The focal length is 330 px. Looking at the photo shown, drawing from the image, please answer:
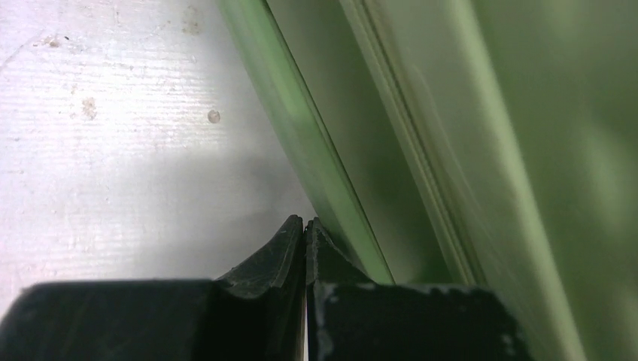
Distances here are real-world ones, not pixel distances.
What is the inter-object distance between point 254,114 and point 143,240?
3.55 inches

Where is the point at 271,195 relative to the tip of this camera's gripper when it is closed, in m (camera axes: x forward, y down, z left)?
(0.043, -0.011, 0.022)

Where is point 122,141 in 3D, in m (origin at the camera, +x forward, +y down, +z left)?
(0.162, -0.022, 0.098)

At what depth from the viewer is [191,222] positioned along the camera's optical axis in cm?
17.8

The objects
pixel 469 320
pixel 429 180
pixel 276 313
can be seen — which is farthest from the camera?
pixel 429 180

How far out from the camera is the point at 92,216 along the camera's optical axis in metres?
0.16

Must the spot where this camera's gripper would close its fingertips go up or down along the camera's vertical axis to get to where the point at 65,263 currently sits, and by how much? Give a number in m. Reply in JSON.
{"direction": "down", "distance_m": 0.022}

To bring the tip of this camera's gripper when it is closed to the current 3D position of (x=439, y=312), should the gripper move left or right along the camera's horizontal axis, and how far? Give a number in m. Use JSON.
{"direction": "right", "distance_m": 0.017}

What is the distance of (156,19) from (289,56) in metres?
0.08

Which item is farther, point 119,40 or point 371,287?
point 119,40

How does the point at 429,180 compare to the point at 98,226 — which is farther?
the point at 98,226

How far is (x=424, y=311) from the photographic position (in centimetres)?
3.1

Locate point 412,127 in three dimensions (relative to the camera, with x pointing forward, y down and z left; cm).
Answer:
(12.4, -2.2, -3.7)

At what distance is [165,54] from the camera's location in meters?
0.17

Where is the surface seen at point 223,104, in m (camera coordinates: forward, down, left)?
(0.178, -0.044, 0.051)

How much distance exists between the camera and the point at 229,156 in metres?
0.18

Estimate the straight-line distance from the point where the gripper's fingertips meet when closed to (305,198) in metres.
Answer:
0.05

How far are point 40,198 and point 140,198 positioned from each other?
4.3 centimetres

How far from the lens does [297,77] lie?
0.13m

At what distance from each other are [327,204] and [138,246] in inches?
4.30

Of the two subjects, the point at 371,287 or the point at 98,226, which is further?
the point at 98,226

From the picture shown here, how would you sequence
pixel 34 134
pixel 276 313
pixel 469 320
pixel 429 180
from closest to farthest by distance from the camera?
1. pixel 469 320
2. pixel 276 313
3. pixel 429 180
4. pixel 34 134

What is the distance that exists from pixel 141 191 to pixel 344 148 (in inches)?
4.28

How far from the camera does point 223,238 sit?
18.5 cm

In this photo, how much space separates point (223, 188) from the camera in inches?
7.19

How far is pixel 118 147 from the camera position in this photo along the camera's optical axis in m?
0.16

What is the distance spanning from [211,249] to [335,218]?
9.1 cm
